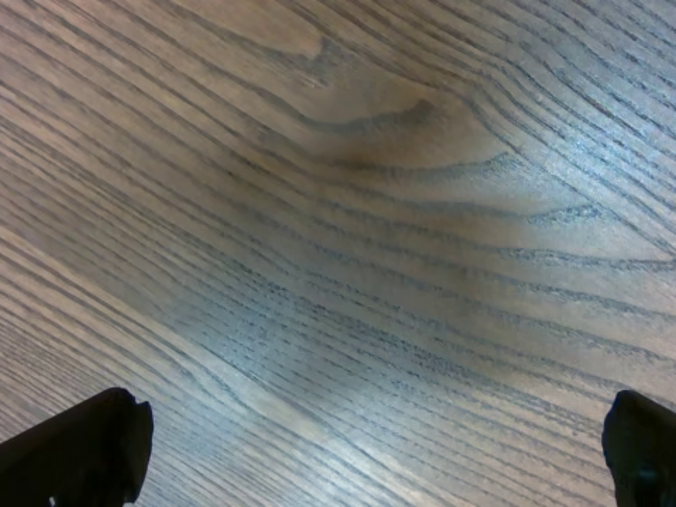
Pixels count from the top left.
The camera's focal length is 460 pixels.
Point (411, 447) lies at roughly 17.4 cm from the camera.
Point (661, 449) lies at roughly 7.3 cm from the camera.
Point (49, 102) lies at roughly 16.0 cm from the camera.
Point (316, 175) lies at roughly 15.0 cm from the camera.
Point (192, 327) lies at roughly 17.6 cm from the camera.
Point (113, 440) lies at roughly 8.7 cm from the camera.
